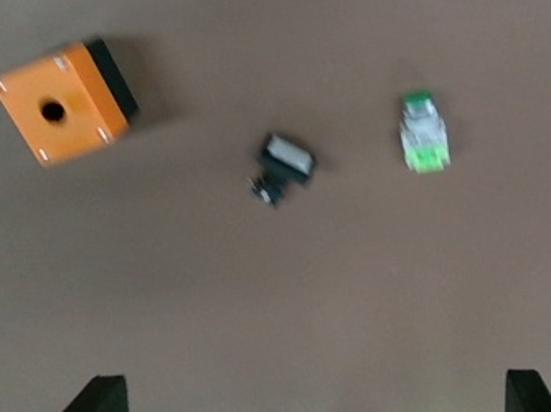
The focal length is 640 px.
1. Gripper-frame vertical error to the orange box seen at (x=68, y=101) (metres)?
up by 0.067m
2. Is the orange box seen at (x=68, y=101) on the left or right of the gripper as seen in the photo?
left
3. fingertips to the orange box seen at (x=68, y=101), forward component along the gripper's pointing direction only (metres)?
about 0.348m
